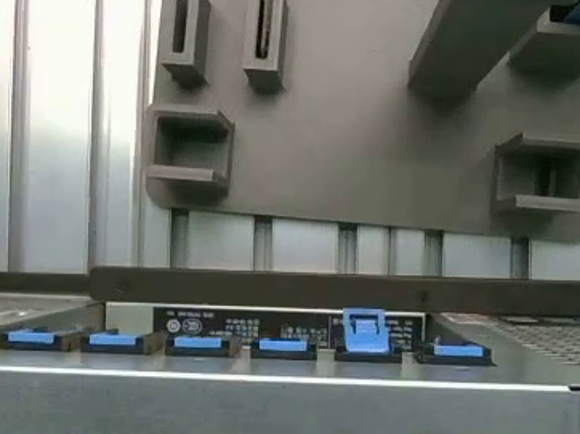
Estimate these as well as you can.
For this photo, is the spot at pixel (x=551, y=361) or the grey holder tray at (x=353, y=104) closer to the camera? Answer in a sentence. From the camera's viewpoint, the closer of the spot at pixel (x=551, y=361) and the grey holder tray at (x=353, y=104) is the spot at pixel (x=551, y=361).
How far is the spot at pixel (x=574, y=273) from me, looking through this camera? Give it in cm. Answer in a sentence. From the viewpoint of this photo, the spot at pixel (x=574, y=273) is 28.7 centimetres away.
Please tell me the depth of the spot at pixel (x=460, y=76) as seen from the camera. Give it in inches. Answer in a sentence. The camera is separated from the spot at pixel (x=460, y=76) by 10.3 inches.
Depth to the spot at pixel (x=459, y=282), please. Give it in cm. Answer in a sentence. The depth of the spot at pixel (x=459, y=282) is 27.5 centimetres.
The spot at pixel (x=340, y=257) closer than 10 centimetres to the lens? No.
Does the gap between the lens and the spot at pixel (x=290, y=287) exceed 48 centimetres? No.
